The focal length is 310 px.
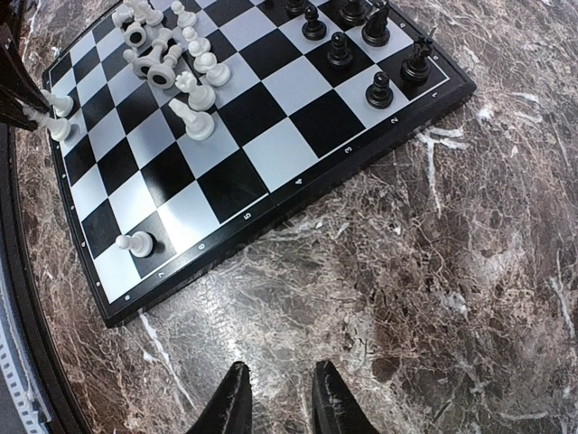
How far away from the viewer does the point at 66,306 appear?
20.6cm

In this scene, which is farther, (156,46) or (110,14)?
(110,14)

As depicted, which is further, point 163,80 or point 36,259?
point 36,259

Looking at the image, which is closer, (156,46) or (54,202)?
(156,46)

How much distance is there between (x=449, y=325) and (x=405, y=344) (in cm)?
2.8

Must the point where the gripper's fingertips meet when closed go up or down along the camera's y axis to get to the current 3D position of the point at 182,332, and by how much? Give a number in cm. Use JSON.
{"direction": "down", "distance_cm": 2.1}

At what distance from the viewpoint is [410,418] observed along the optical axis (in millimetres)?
146

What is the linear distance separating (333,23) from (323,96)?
0.192 ft

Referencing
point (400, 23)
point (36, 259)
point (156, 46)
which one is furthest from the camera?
point (36, 259)

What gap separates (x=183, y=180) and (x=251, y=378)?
126 mm

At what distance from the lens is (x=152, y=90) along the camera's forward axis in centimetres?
19.5

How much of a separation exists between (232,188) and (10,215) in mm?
268

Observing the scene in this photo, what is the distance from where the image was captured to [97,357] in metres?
0.194

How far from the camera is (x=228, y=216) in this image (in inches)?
6.66

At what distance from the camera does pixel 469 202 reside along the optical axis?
0.158 meters

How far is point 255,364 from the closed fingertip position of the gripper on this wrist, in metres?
0.086

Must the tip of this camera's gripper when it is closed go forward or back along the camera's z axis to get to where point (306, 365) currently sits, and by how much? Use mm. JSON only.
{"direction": "forward", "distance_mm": 71}

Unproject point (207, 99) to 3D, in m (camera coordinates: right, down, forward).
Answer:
(-0.045, -0.072, 0.176)

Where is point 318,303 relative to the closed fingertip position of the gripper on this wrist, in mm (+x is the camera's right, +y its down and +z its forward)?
(21, -4, 75)

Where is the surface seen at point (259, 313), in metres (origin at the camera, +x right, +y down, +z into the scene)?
(-0.012, 0.055, 0.174)

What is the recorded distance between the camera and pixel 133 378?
18.5cm

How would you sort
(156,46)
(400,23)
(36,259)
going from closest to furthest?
(400,23) → (156,46) → (36,259)

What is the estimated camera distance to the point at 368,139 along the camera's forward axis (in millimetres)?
159

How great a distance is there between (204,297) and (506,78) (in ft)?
0.824

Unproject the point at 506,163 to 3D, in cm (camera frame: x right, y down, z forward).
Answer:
(14.0, -3.4, 15.5)

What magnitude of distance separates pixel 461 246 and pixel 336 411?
0.132 meters

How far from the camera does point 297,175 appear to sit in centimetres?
16.4
